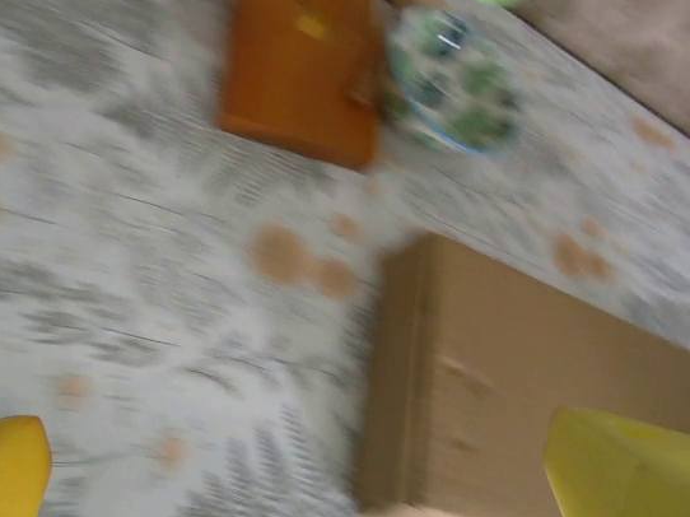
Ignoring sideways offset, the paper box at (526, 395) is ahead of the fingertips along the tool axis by 15.8 cm.
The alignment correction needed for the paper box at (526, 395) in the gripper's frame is 14.0 cm right and 13.0 cm down.
